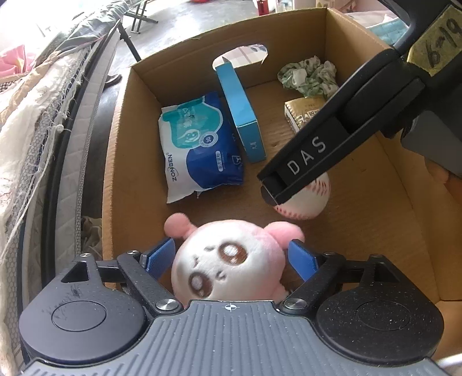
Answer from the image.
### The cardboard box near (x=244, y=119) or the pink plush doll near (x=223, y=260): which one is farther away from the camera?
the cardboard box

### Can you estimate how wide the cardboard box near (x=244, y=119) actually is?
1.9 cm

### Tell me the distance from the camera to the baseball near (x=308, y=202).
15.6 cm

